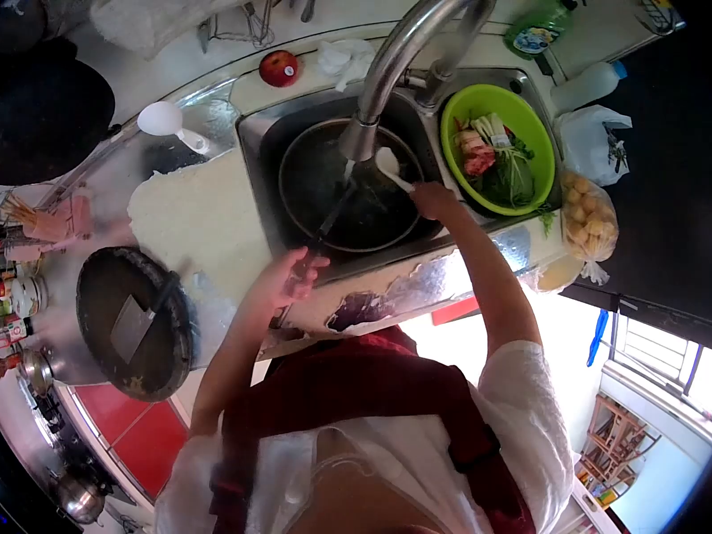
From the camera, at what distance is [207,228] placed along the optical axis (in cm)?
47.6

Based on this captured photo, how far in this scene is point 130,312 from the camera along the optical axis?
432 millimetres

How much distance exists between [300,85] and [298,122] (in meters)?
0.11

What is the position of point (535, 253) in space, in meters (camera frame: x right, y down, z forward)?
(0.402, -0.027, 0.517)

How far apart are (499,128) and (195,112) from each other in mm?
692

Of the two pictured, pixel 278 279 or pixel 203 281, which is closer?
pixel 278 279

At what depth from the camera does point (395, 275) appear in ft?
1.66

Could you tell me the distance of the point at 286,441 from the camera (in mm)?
202

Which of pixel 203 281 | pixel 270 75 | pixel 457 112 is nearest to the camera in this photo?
pixel 270 75

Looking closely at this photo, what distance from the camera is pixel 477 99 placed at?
54.6 cm

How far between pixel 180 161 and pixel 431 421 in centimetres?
60.6

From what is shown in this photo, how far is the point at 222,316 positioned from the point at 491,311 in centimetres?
48.3

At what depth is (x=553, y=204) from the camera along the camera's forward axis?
1.755 ft

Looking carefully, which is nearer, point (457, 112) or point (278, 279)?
point (278, 279)

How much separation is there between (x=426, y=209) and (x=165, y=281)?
52.0cm

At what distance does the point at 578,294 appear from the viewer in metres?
0.66

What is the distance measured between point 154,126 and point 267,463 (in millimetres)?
454

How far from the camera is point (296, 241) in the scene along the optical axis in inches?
21.22

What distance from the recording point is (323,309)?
1.659ft

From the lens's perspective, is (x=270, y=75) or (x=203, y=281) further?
(x=203, y=281)

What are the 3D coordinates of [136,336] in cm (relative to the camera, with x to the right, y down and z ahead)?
(-46.7, 15.6, 43.8)

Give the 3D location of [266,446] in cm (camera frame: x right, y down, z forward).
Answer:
(-7.6, 15.8, 19.4)

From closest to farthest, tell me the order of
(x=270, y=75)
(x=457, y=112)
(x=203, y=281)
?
(x=270, y=75) → (x=203, y=281) → (x=457, y=112)
